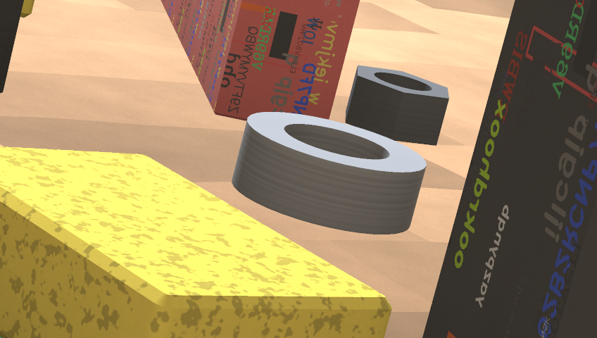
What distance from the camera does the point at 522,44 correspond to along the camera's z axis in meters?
0.58

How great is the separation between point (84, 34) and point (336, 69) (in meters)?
0.11

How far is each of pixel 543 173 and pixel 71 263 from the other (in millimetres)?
108

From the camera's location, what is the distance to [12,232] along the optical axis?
541mm

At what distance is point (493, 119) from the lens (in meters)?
0.58

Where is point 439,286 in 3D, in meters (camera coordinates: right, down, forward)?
(0.033, 0.028, 0.598)

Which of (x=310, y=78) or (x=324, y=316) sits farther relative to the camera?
(x=310, y=78)

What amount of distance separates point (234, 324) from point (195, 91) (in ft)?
1.15

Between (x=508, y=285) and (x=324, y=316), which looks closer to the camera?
(x=324, y=316)

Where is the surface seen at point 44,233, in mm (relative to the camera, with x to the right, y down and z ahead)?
(-53, 13, 532)

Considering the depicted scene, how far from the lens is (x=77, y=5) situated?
3.118ft

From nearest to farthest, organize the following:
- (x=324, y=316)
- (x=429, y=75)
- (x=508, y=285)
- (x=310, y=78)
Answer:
(x=324, y=316)
(x=508, y=285)
(x=310, y=78)
(x=429, y=75)

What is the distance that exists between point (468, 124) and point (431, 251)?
7.60 inches

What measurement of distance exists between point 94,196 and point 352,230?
0.18 meters

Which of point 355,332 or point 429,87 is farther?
point 429,87

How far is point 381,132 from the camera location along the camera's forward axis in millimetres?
862

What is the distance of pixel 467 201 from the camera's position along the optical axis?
591 mm

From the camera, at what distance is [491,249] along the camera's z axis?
1.892 ft

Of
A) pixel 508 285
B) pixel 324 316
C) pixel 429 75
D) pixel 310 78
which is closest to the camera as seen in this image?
pixel 324 316

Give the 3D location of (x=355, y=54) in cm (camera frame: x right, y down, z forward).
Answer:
(2.2, -4.4, 99.5)

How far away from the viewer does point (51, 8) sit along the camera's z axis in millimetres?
935

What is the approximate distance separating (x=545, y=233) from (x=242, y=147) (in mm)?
204

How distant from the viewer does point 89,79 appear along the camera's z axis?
0.84 meters
